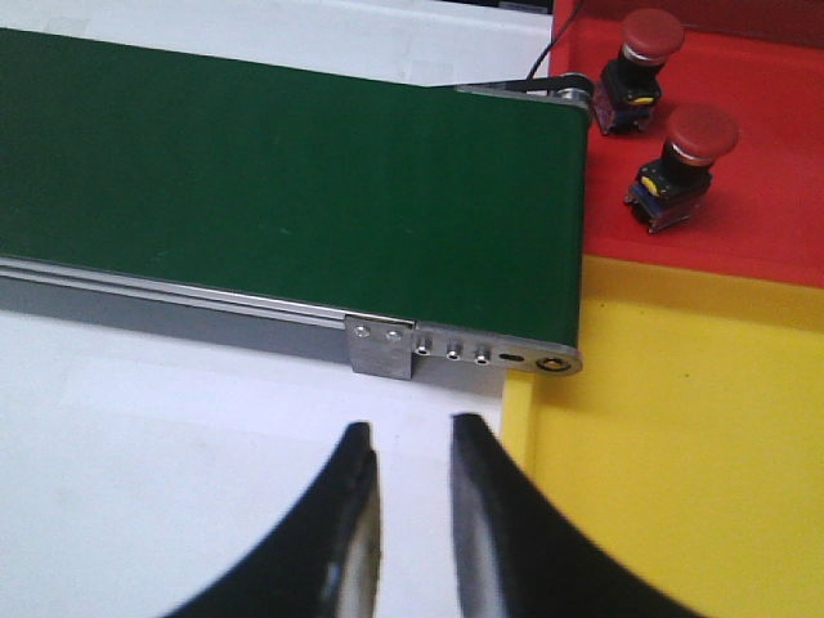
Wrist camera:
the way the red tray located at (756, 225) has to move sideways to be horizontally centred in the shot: left.
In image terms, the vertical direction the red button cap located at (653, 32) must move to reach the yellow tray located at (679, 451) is down.
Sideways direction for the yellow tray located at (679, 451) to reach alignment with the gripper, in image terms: left.
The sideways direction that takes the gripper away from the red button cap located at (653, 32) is left.
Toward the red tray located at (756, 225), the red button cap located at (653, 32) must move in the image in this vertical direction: down.
